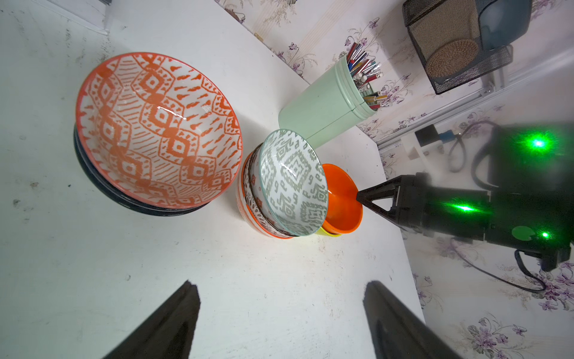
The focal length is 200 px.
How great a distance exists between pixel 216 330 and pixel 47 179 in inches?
7.72

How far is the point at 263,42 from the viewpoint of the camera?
0.507 meters

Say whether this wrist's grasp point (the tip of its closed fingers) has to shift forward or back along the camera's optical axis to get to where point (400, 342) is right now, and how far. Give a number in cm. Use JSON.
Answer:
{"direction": "back", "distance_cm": 2.7}

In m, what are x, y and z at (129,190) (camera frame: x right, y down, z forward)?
(-0.101, 0.008, 0.131)

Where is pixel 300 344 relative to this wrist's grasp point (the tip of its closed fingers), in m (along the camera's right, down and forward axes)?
(0.022, 0.161, 0.176)

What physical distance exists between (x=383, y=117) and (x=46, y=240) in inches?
35.00

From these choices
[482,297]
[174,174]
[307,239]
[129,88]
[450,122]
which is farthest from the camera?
[450,122]

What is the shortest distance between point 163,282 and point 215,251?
57 mm

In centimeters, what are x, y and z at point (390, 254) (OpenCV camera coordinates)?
(29.8, 20.2, 56.1)

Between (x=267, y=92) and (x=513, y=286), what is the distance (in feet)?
2.644

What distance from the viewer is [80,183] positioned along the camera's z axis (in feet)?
0.573

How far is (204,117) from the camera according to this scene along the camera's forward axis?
0.208 m

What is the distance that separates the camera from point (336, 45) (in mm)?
535

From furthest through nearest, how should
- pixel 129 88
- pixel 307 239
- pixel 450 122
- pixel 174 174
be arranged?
1. pixel 450 122
2. pixel 307 239
3. pixel 174 174
4. pixel 129 88

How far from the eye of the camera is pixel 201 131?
0.695 ft

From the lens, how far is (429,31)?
0.432m

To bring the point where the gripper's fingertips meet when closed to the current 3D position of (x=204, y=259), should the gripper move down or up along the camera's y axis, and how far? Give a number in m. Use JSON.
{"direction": "down", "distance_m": 0.035}

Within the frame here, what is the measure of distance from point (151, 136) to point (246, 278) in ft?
0.596

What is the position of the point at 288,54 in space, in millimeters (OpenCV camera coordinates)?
(11, -306, 539)

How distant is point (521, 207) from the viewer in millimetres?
201

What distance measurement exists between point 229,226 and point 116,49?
0.235 meters

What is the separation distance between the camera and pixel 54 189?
16.3cm

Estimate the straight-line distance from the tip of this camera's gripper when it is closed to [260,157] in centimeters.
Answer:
13.2

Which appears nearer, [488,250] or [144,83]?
[144,83]

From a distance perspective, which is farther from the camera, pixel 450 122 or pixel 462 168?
pixel 450 122

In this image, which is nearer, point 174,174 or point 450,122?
point 174,174

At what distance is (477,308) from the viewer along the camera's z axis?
584 mm
